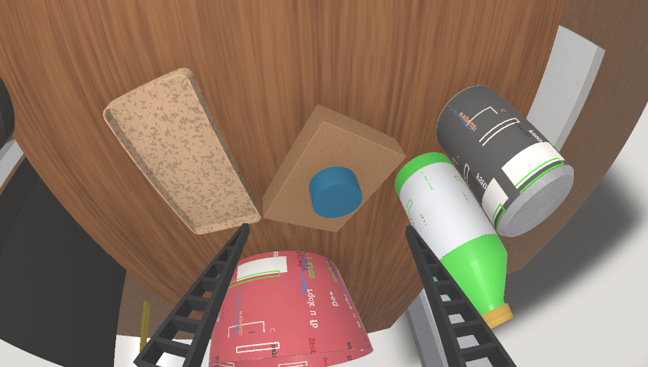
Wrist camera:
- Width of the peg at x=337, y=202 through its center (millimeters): 39 millimetres
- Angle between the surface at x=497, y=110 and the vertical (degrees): 0°
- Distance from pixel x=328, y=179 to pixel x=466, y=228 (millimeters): 113 millimetres
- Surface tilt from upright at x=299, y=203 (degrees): 90°
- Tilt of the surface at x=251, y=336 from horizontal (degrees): 82°
